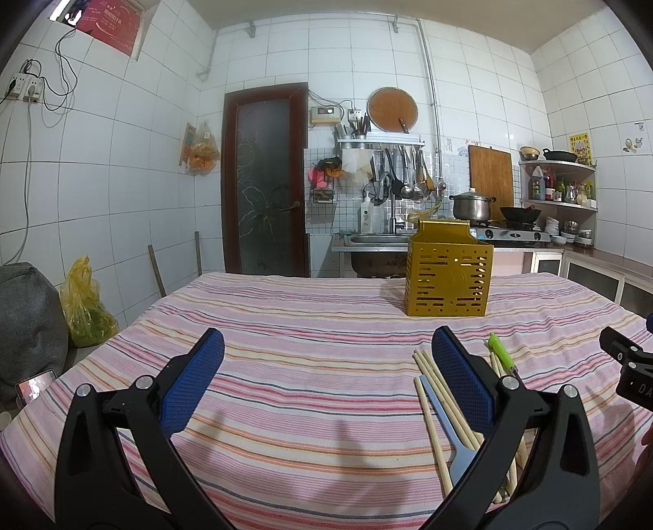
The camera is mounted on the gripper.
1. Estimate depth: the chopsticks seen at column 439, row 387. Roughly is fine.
9 in
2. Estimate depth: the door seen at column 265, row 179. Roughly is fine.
67 in
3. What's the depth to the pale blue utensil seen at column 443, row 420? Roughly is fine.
7 in
